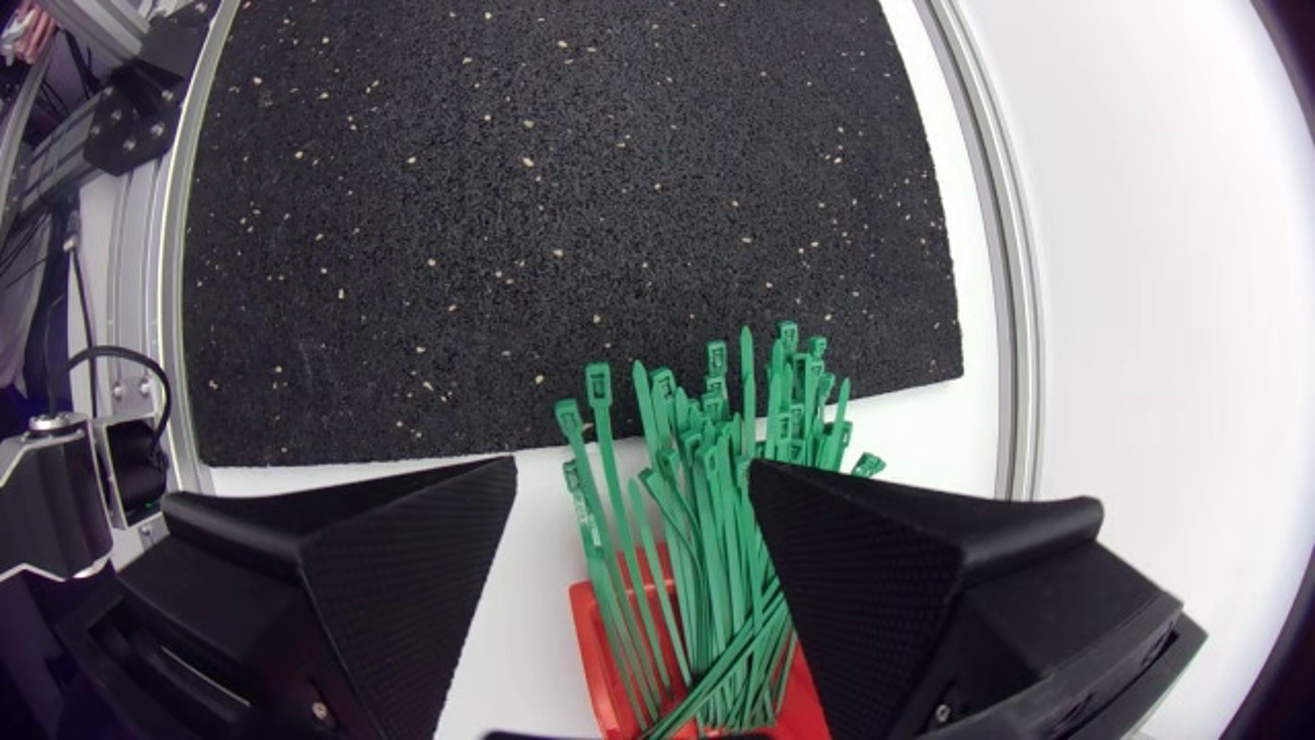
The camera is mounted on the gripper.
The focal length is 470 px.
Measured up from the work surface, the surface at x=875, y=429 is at 0.0cm.
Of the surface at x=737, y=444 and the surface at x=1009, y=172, the surface at x=1009, y=172 is lower.
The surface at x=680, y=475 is 9.1cm above the work surface.
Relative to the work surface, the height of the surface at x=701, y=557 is 7.9cm.
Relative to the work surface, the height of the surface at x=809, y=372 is 10.4cm.
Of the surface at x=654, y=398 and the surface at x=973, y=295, the surface at x=973, y=295 is lower.
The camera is 27.6cm above the work surface.
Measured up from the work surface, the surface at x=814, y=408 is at 9.4cm.
